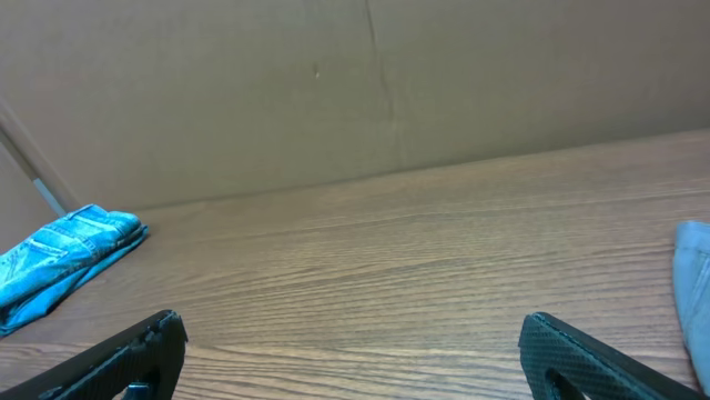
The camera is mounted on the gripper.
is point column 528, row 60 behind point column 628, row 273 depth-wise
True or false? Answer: true
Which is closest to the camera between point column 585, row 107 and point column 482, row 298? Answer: point column 482, row 298
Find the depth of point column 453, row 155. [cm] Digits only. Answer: 60.7
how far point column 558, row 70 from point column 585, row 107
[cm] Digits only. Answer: 7.1
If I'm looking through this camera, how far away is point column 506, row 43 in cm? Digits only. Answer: 50.0
